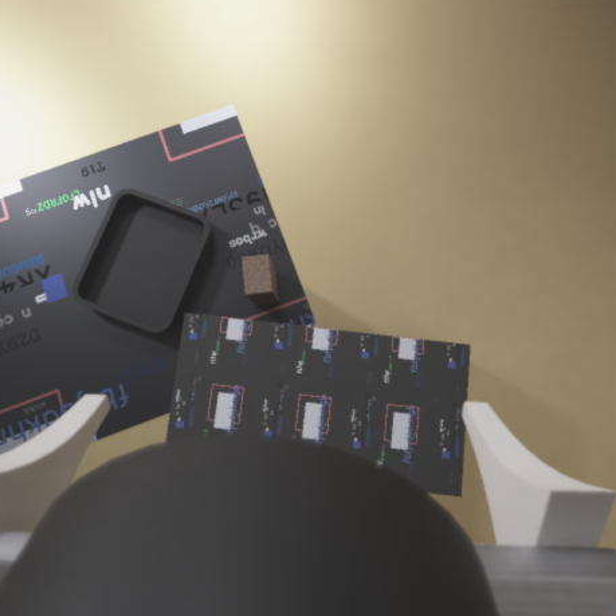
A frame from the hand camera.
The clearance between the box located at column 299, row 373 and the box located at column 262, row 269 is 2.1 centimeters.
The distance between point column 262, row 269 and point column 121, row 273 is 16.0 centimeters.
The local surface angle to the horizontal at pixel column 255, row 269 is 0 deg.
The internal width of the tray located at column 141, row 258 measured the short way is 9.1 centimeters.
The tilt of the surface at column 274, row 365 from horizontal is 0 deg.
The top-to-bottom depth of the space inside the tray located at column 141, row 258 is 1.4 centimeters.
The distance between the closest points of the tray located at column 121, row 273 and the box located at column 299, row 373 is 2.4 centimeters.
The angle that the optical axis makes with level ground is 83 deg.
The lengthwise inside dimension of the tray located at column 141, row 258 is 11.2 centimeters.
